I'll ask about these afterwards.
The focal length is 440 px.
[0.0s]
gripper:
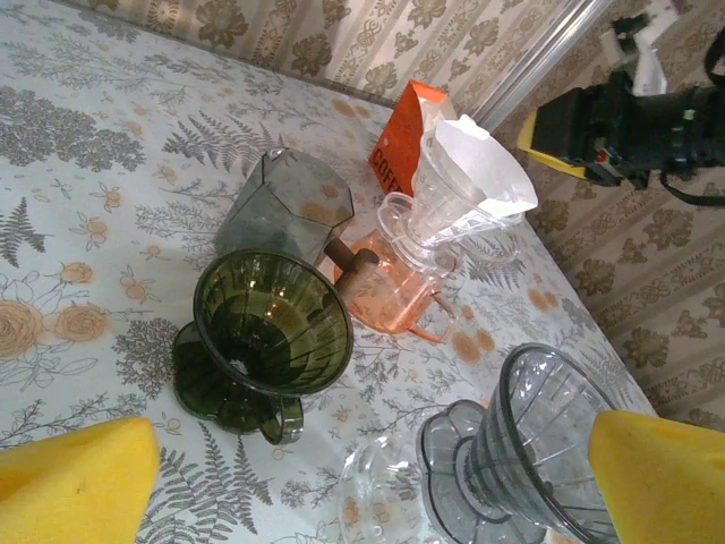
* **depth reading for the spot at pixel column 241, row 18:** 583 millimetres.
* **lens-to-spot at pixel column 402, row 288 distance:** 396 millimetres.
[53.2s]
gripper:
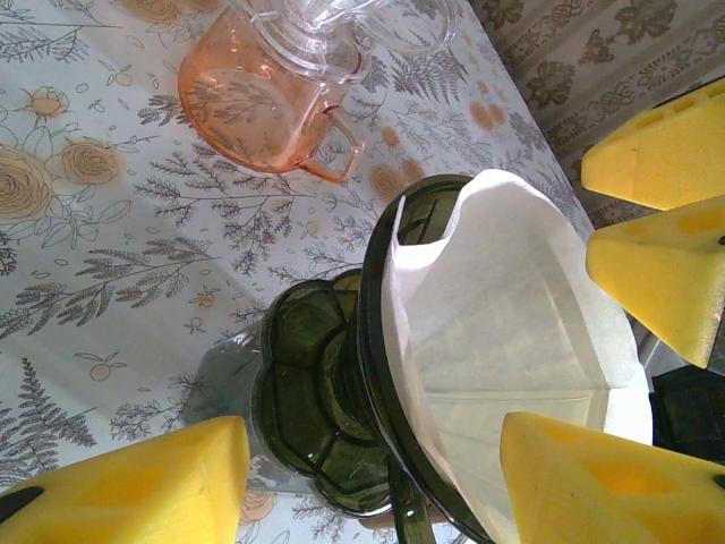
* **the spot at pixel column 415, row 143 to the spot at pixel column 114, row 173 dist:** 270 millimetres.
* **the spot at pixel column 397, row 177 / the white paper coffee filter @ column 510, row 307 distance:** 252 millimetres.
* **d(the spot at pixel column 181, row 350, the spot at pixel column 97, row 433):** 53 millimetres.
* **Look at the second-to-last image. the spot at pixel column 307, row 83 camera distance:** 654 millimetres.
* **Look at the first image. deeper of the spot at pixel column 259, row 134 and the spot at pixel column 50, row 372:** The spot at pixel column 259, row 134.
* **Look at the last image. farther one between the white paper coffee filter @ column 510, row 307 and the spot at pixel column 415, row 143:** The spot at pixel column 415, row 143.
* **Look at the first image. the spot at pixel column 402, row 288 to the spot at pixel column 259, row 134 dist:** 266 millimetres.
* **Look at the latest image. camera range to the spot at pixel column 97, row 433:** 201 millimetres.
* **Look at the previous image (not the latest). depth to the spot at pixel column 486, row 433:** 225 millimetres.
